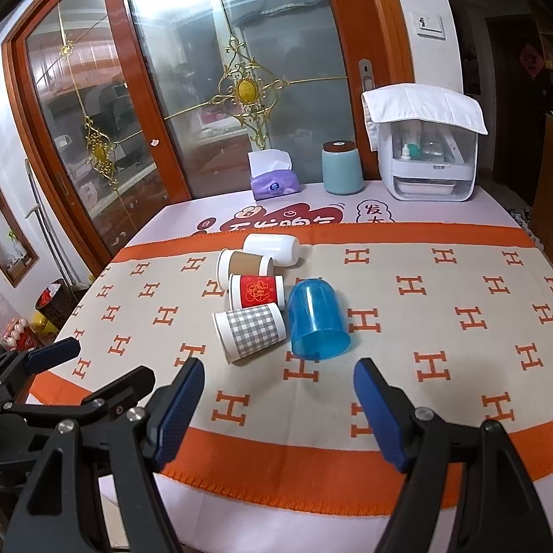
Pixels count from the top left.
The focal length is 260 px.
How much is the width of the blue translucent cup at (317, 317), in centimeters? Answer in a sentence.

The true width of the blue translucent cup at (317, 317) is 7.3 cm.

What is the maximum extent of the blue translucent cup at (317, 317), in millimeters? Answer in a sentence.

Taking its longest dimension, the blue translucent cup at (317, 317) measures about 112 mm.

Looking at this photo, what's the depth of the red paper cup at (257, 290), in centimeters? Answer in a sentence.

Relative to the camera, the red paper cup at (257, 290) sits at a depth of 37.1 cm.

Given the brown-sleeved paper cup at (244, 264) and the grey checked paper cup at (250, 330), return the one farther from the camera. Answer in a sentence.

Looking at the brown-sleeved paper cup at (244, 264) and the grey checked paper cup at (250, 330), the one further back is the brown-sleeved paper cup.

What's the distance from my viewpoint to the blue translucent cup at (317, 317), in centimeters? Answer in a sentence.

The blue translucent cup at (317, 317) is at a depth of 31.0 cm.

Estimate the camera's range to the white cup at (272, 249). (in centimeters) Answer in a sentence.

The distance between the lens and the white cup at (272, 249) is 44.8 cm.

